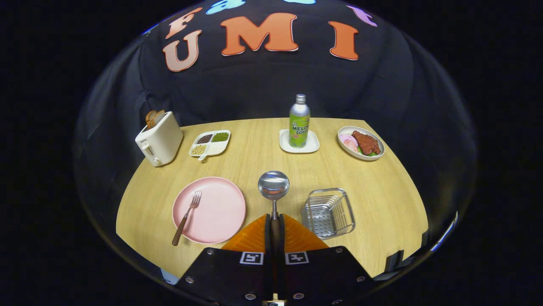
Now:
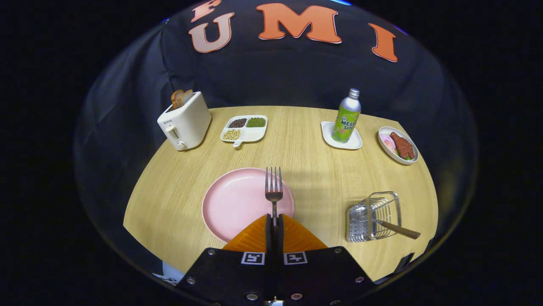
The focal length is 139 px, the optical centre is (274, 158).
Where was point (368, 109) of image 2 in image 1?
[331, 112]
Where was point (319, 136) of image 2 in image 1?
[276, 143]
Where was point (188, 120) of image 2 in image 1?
[161, 139]
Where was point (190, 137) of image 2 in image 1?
[164, 153]
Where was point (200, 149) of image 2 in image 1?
[173, 164]
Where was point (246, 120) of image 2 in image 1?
[212, 135]
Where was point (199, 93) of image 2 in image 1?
[170, 113]
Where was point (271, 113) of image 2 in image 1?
[235, 127]
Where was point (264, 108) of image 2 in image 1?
[229, 122]
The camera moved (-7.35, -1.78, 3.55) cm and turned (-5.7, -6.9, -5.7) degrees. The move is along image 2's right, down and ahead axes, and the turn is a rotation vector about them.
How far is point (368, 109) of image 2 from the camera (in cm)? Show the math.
Match in image 1: (331, 112)
Lens distortion: too large to triangulate
Estimated depth ≈ 55.7 cm
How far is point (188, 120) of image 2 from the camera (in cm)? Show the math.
Match in image 1: (161, 139)
Lens distortion: too large to triangulate
Estimated depth ≈ 35.1 cm
